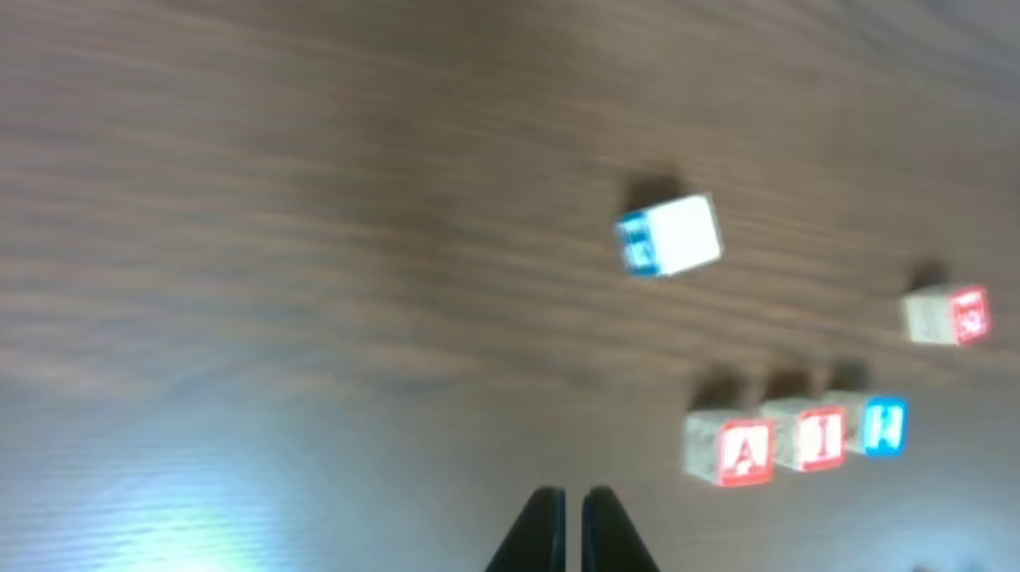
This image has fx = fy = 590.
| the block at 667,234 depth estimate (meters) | 0.260 |
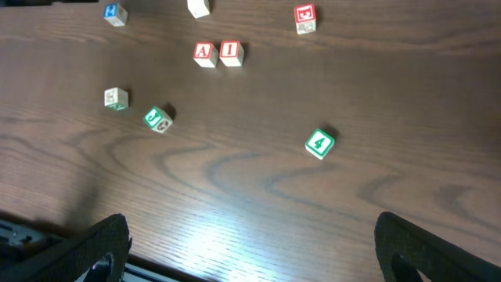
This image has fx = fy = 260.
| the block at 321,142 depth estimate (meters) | 0.345 |
